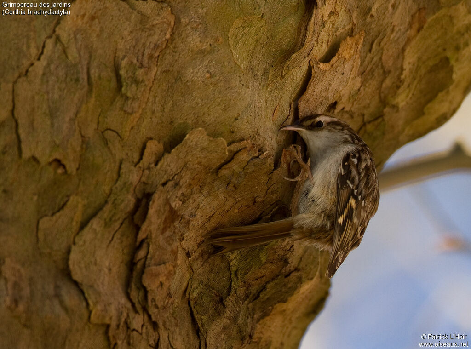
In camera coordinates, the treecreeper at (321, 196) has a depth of 13.6 inches.
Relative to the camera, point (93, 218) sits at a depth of 10.4 inches.
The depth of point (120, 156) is 10.7 inches.
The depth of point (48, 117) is 10.2 inches.
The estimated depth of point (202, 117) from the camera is 11.3 inches.
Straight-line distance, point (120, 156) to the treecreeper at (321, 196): 4.5 inches.
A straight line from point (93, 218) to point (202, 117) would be 2.3 inches long.
